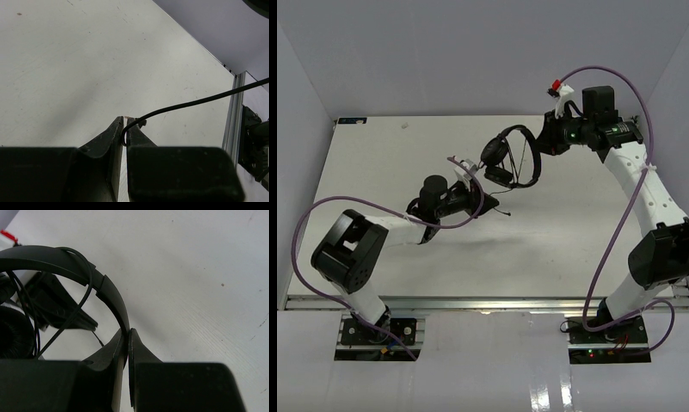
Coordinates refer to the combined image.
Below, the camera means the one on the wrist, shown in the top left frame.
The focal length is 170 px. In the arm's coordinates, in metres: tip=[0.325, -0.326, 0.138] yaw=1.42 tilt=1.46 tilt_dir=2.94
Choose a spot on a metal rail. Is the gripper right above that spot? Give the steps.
Metal rail: at (233, 114)
Going straight down, the gripper lands at: (91, 153)
Gap right in the picture ≈ 0.385 m
Gap up in the picture ≈ 0.159 m
Picture right, in the arm's axes = (cos(yaw), sin(yaw)) = (cos(1.42), sin(1.42)) = (0.150, 0.989)
Picture up, in the arm's axes = (-sin(yaw), cos(yaw)) = (-0.989, 0.150)
Move = gap right × picture right + gap up × picture up = 0.385 × (0.150, 0.989) + 0.159 × (-0.989, 0.150) = (-0.100, 0.405) m
New position = tip + move = (0.325, -0.326) + (-0.100, 0.405) = (0.225, 0.079) m
Length of the move = √((-0.100)² + 0.405²) = 0.417 m
Lined up (within 0.02 m)? 0.417 ≥ 0.02, so no
